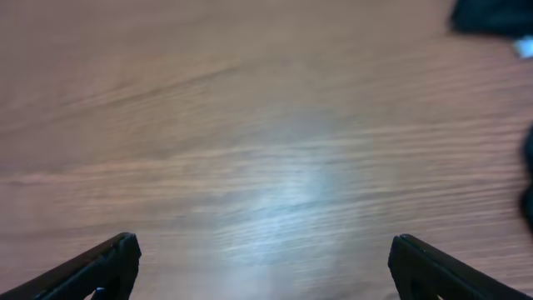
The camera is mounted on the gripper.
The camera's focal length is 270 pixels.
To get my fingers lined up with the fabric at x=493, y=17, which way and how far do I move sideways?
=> 259 mm to the right
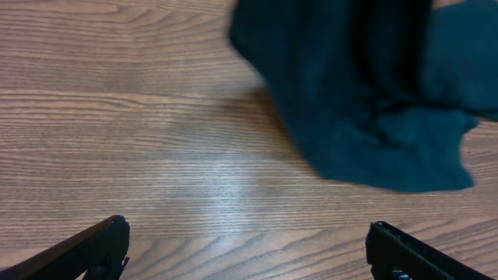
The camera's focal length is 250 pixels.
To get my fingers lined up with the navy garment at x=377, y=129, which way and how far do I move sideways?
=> 168 mm to the right
